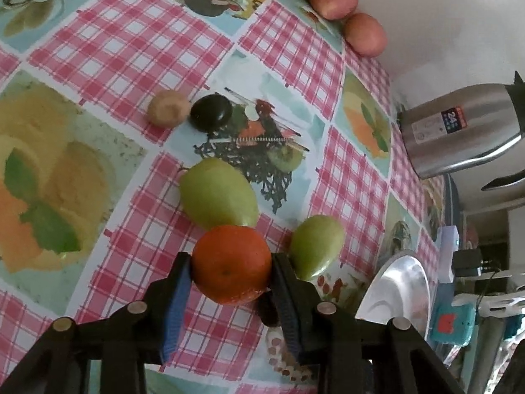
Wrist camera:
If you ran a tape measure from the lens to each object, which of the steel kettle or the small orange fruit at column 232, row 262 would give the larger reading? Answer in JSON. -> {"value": "the steel kettle"}
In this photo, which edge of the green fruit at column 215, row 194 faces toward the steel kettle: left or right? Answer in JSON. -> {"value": "right"}
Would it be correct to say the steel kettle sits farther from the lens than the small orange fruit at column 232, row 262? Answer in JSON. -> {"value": "yes"}
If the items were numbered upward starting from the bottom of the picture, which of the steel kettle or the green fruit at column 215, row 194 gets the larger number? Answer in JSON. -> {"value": "the steel kettle"}
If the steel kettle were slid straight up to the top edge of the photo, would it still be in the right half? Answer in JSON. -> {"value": "yes"}
